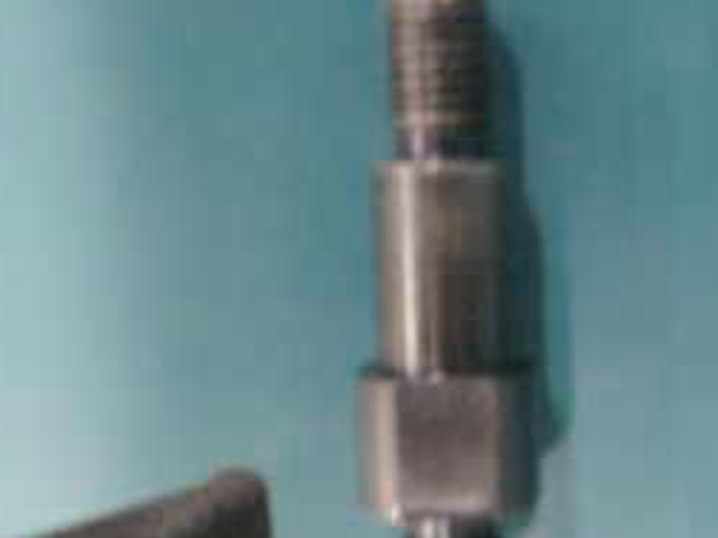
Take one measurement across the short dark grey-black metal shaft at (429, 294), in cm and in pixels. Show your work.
Physical span ≈ 1.6 cm
Opposite edges: (379, 294), (513, 294)
Span in the image = 513 - 379 = 134 px
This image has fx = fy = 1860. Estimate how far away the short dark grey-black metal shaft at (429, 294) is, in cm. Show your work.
Distance from the camera = focal length * physical span / span in the image = 1860 * 1.6 / 134 = 22.2 cm
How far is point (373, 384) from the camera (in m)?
0.21
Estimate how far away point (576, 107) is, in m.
0.21
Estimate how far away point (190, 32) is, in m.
0.21
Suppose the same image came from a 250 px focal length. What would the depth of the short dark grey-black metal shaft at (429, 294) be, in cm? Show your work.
Distance from the camera = focal length * physical span / span in the image = 250 * 1.6 / 134 = 3.0 cm
